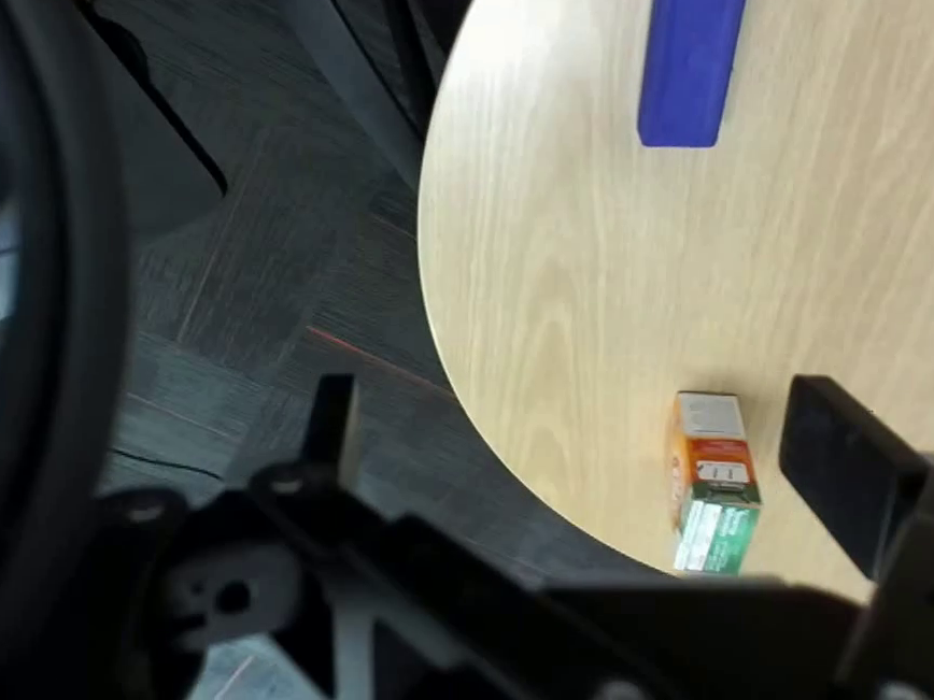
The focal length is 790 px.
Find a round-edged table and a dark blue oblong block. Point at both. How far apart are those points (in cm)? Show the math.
Round-edged table: at (545, 250), depth ≈ 61.8 cm
Dark blue oblong block: at (695, 43), depth ≈ 49.1 cm
Offset across the image ≈ 13.9 cm
Depth offset = 61.8 - 49.1 = 12.7 cm
Straight-line distance = √(offset across the image² + depth offset²) = √(13.9² + 12.7²) = 18.8 cm
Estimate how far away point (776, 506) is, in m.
0.765
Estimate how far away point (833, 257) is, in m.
0.596
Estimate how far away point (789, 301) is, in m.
0.624
